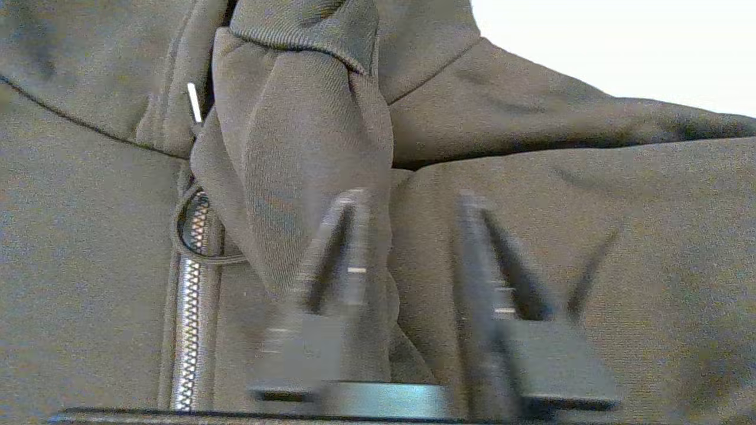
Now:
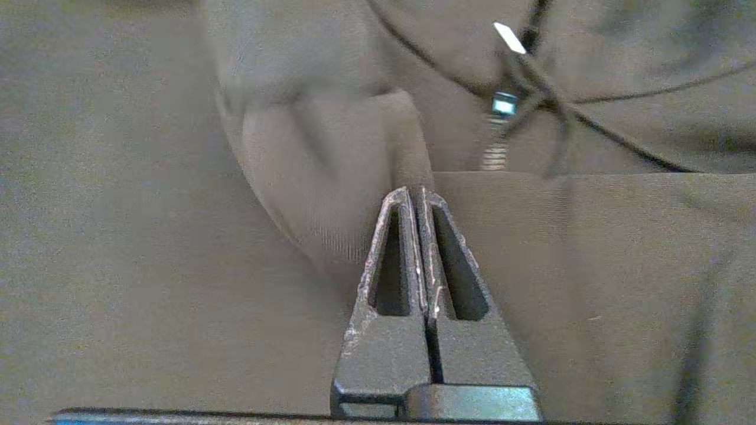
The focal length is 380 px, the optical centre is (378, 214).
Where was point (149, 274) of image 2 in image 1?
out of view
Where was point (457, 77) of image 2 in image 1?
[143, 145]
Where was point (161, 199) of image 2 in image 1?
out of view
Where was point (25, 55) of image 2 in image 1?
out of view
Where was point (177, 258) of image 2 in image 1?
out of view
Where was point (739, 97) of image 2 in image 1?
[440, 107]
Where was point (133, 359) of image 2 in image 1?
out of view
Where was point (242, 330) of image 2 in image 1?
out of view
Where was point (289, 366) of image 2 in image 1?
out of view
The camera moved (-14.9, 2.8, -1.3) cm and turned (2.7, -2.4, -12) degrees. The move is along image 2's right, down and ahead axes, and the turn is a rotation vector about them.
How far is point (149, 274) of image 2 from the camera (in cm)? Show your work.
In image 1: out of view, so can't triangulate
Estimated depth ≈ 18.6 cm
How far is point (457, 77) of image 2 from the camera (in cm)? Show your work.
In image 1: (143, 145)
Lens distortion: small
Corrected for the turn = (143, 145) rotated by (-2.7, 2.4, 12) degrees = (183, 121)
Shift in x = 183 − 457 = -274 px
Pixels from centre = 183 − 378 = -195 px
Depth = (focal length × move right − pixels from centre × move ahead) ÷ shift = (380 × (-14.9) − (-195) × (-1.3)) ÷ (-274) = (-5662 − 253.5) ÷ (-274) = -5915.5 ÷ (-274) = 21.6 cm
